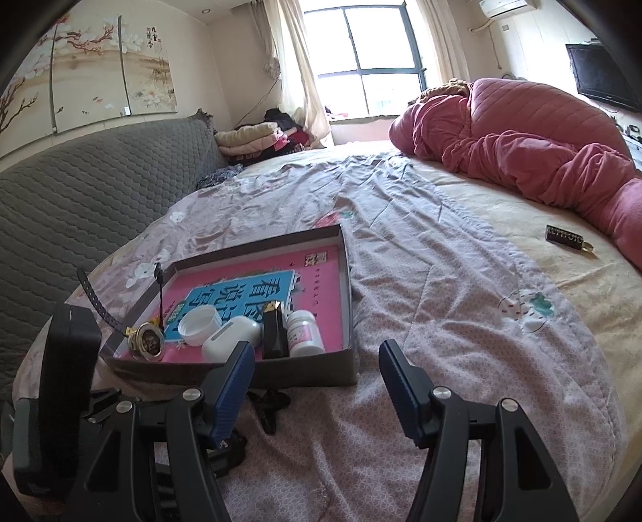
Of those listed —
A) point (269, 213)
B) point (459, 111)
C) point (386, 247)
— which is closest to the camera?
point (386, 247)

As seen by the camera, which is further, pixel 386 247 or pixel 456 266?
pixel 386 247

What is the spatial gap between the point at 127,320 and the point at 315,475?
31.5 cm

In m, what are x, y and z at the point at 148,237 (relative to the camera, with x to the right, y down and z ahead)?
(-0.513, -0.131, 0.609)

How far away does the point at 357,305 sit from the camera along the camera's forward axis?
0.237 m

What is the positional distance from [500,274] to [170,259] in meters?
0.598

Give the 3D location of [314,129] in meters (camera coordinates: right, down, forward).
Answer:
(-0.040, -1.586, 2.232)

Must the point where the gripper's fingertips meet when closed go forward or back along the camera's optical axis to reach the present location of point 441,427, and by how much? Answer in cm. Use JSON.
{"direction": "back", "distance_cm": 7.2}

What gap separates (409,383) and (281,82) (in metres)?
2.974

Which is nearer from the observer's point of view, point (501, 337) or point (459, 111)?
point (501, 337)

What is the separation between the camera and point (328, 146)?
2319 millimetres

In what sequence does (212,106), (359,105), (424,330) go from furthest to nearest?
(359,105) > (212,106) > (424,330)

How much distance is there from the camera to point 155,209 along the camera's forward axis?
3.207 ft

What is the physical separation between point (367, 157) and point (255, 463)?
3.227 ft

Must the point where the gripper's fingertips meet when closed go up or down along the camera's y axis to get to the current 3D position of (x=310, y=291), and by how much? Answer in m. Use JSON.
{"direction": "up", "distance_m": 0.025}

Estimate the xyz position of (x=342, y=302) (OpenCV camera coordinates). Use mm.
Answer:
(23, 21, 246)

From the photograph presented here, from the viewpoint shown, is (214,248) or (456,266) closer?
(456,266)

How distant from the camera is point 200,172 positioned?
54.09 inches

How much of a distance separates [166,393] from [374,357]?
0.664 feet

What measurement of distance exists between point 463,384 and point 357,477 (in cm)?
9.7

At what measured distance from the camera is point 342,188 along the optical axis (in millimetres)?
545

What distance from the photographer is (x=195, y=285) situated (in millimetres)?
354

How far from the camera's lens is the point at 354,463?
0.118 m

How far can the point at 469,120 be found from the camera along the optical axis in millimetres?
604

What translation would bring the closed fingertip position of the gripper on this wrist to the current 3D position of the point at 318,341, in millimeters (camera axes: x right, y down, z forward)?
(-1, 8, 50)

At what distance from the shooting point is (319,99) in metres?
2.098

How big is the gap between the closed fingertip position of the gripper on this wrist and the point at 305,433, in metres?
0.071
